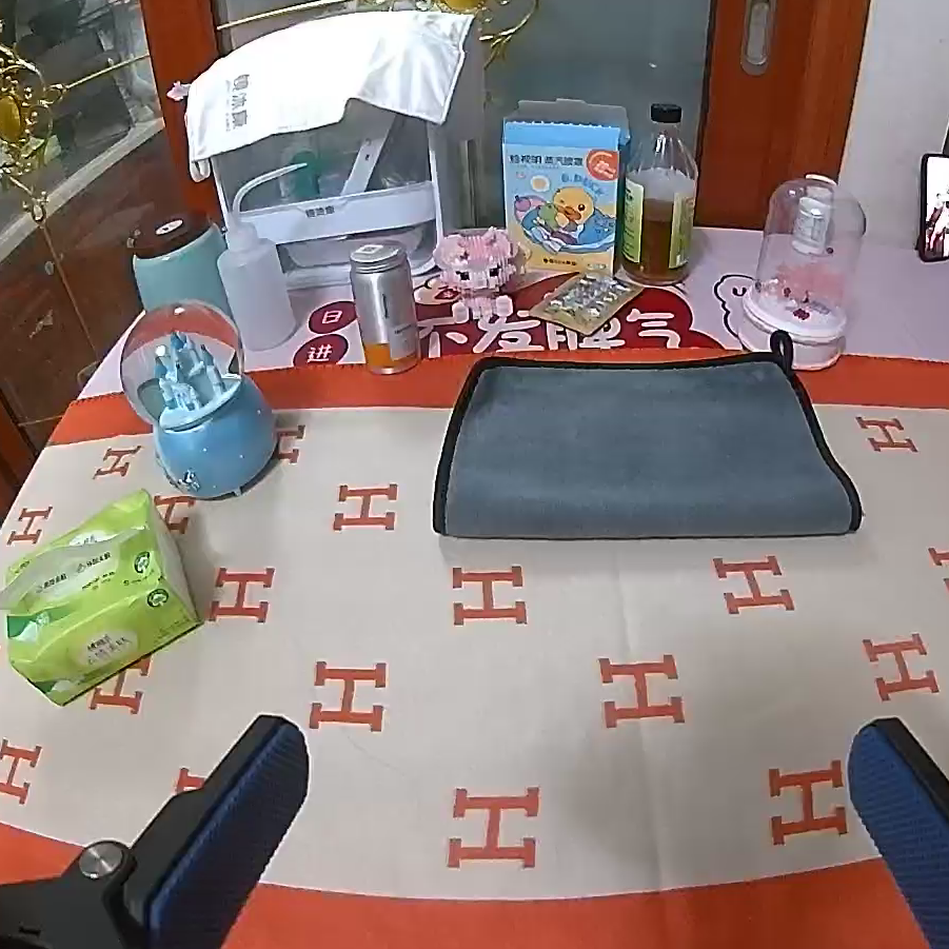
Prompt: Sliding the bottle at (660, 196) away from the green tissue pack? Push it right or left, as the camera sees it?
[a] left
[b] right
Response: b

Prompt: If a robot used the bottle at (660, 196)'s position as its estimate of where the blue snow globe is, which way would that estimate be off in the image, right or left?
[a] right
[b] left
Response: a

